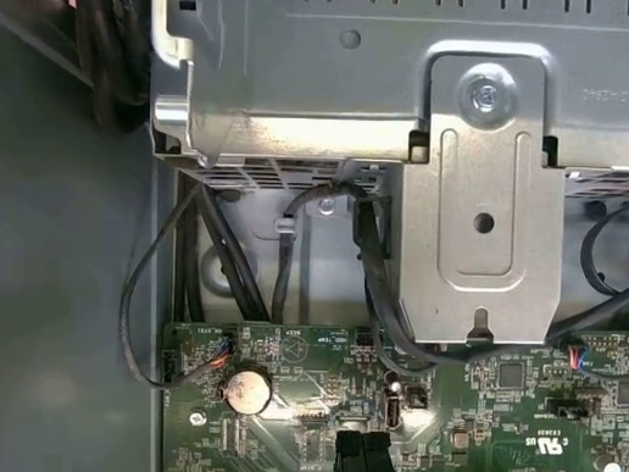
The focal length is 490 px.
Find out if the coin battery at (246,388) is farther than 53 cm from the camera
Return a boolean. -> false
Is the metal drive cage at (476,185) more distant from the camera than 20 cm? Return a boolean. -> false
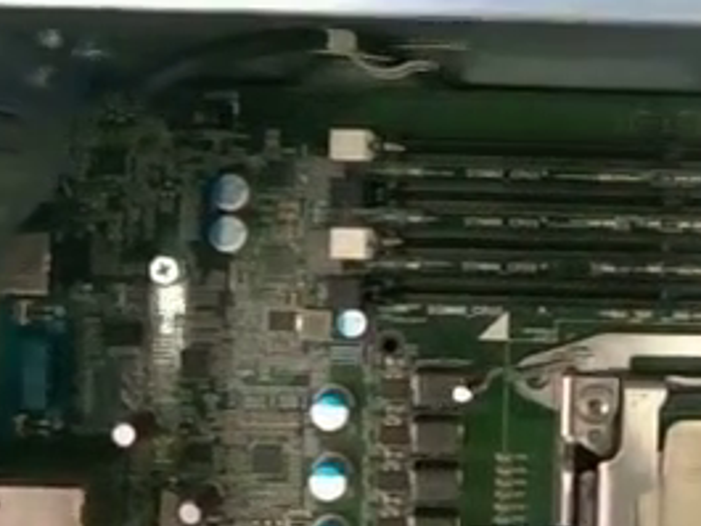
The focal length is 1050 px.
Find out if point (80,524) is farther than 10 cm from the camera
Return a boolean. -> true
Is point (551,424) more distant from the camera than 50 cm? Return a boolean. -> false
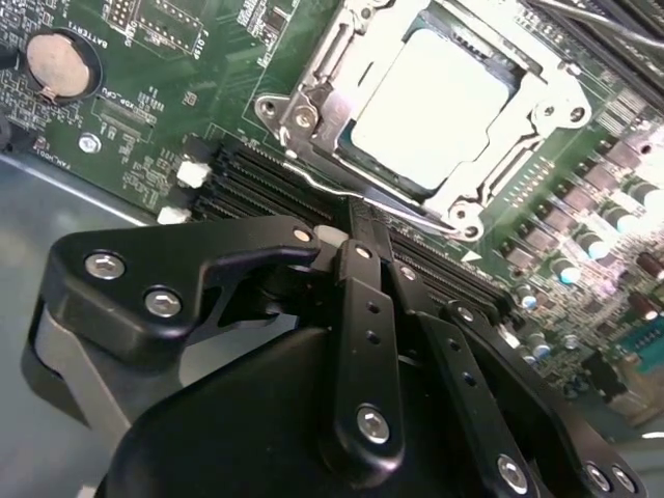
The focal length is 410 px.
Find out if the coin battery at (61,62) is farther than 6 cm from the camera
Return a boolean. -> true
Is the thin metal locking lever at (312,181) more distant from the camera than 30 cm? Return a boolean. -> false
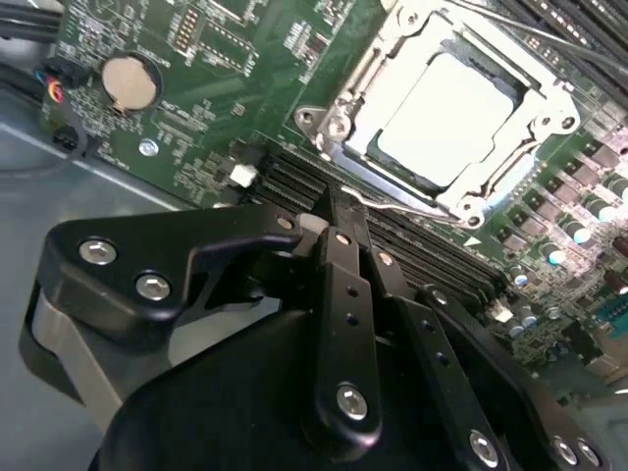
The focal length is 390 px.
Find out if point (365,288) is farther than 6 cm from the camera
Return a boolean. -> true
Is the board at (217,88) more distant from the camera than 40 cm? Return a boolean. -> false
